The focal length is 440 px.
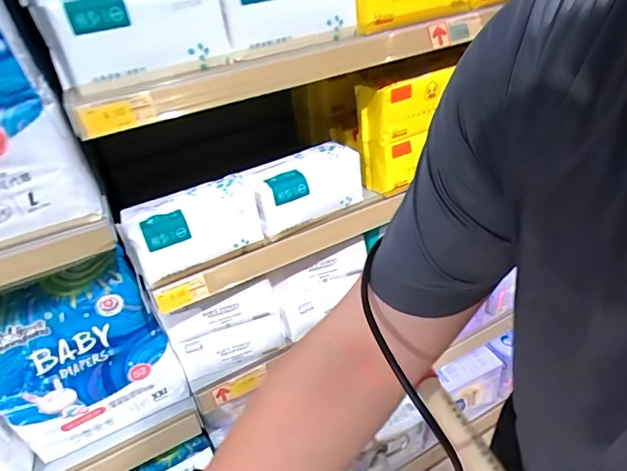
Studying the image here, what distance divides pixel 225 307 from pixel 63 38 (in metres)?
0.478

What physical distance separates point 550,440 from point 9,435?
853 mm

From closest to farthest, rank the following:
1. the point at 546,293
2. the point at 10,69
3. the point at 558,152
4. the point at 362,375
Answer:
the point at 558,152, the point at 546,293, the point at 362,375, the point at 10,69

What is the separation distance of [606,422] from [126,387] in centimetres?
79.8

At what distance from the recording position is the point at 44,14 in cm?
52.6

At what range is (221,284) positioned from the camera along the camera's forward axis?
2.450 ft

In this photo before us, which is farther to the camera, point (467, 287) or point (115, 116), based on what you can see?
point (115, 116)

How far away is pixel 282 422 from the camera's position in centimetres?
31.3

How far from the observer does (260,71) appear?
60.6 cm

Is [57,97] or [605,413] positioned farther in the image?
[57,97]

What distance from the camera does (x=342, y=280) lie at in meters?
0.911

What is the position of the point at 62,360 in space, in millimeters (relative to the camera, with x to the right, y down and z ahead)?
(-417, 207, 745)

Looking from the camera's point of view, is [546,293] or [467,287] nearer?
[546,293]

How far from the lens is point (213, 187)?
29.34 inches

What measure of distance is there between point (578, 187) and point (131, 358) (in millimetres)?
795

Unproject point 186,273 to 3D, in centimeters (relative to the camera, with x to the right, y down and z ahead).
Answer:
(-20.4, 6.1, 71.5)

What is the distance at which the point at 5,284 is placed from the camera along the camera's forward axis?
0.586 meters

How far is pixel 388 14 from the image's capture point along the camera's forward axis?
2.190 feet

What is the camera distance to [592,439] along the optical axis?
0.253 meters

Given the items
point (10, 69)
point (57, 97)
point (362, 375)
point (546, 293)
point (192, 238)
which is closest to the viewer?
point (546, 293)

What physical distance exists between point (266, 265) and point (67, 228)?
1.012 ft

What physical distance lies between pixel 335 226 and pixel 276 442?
1.751 ft

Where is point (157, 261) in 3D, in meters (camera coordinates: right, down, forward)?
(-0.239, 0.039, 0.685)
